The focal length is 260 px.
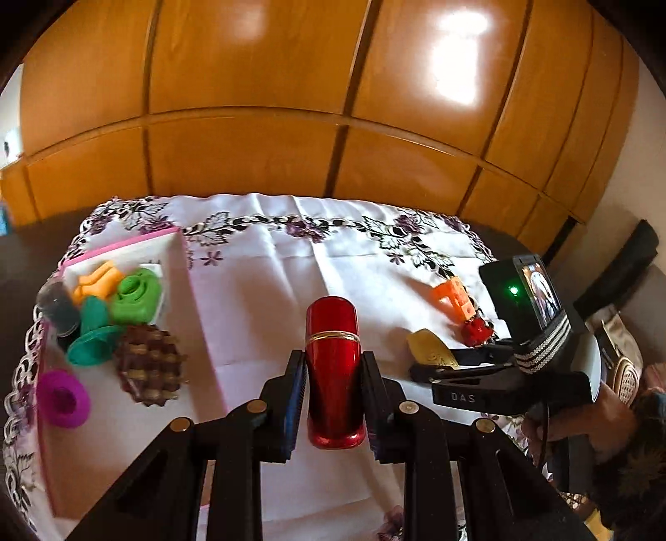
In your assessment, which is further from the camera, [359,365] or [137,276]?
[137,276]

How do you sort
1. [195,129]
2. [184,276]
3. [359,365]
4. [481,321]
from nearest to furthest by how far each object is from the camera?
[359,365] < [184,276] < [481,321] < [195,129]

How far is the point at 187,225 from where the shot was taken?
33.7 centimetres

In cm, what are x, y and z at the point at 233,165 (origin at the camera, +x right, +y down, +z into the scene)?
(-18.9, -24.3, 42.8)

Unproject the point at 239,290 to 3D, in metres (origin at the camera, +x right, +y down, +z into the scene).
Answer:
(-0.101, 0.000, 0.271)

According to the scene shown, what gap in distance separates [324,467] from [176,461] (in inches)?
5.99

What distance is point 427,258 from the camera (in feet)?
1.33

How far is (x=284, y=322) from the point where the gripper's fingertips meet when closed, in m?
0.14

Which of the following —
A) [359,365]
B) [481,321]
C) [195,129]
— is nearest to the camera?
[359,365]

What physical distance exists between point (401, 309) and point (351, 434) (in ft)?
0.76

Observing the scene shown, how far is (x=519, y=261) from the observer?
0.14 m

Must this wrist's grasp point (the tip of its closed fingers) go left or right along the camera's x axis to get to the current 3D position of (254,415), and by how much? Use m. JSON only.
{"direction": "left", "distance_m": 0.024}

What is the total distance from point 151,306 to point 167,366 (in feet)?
0.24

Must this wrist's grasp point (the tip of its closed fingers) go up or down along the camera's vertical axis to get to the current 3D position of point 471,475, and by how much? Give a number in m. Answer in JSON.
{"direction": "down", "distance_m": 0.016}

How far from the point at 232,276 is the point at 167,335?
0.416 feet

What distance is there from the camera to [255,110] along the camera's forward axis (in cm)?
36.1

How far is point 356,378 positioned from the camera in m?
0.11

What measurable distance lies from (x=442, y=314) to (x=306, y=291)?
18.3 centimetres

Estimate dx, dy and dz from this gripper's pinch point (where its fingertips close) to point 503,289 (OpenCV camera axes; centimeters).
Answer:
(11.0, -3.6, 0.7)

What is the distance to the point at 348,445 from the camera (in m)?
0.10

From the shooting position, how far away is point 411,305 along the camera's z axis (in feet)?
1.05

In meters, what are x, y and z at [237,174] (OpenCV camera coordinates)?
(-0.185, -0.230, 0.443)

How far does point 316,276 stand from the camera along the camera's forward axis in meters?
0.32

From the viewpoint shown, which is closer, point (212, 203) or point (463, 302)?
point (463, 302)

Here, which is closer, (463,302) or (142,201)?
(463,302)

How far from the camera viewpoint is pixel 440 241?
46.1cm

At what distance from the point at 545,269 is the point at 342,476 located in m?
0.23
